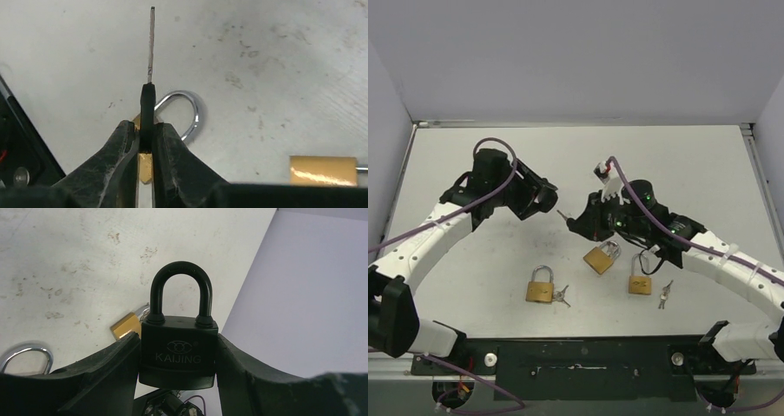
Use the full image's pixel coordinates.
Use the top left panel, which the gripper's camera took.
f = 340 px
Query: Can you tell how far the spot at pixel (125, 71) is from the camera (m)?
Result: 0.412 m
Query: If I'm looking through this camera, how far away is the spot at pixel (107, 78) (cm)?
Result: 42.3 cm
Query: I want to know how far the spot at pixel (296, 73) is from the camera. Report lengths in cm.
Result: 32.8 cm
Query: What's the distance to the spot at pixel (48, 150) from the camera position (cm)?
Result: 45.1 cm
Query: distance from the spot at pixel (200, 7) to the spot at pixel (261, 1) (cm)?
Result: 6.8 cm
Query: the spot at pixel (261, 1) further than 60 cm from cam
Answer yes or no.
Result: no
